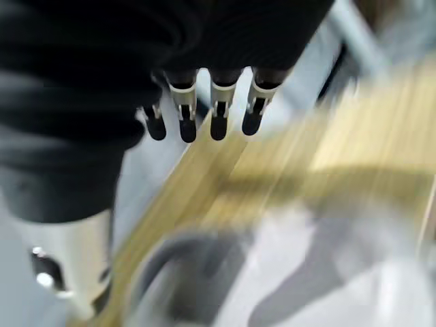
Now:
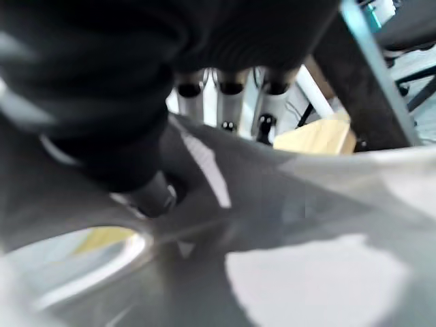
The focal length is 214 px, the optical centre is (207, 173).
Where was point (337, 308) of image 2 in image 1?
out of view
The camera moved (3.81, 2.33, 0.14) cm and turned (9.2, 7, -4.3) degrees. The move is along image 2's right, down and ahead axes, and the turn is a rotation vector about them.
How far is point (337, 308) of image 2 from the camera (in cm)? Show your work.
Match in image 1: out of view, so can't triangulate
Depth ≈ 8.7 cm
